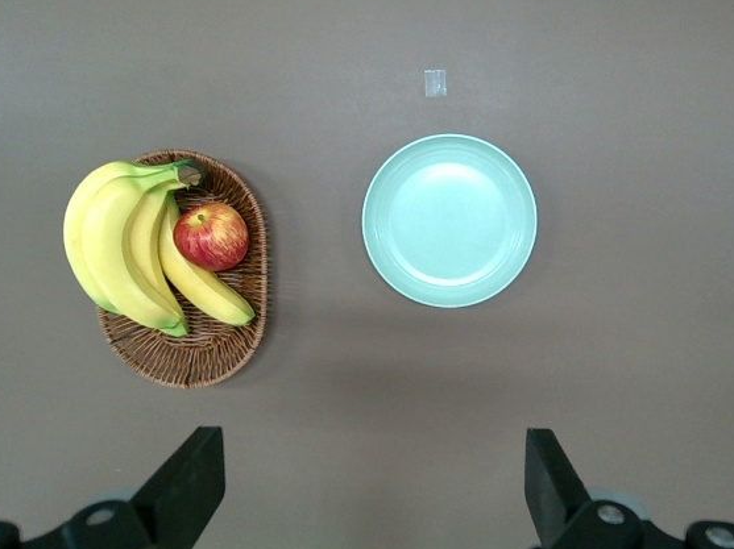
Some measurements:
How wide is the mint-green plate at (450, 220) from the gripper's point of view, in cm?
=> Maybe 20.0cm.
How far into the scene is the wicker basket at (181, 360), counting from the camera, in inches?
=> That's 24.6in.
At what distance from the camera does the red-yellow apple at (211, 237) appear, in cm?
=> 54.9cm, roughly.
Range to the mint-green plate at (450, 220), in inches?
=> Depth: 23.6in.
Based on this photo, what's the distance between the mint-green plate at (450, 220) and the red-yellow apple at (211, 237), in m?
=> I get 0.266m.
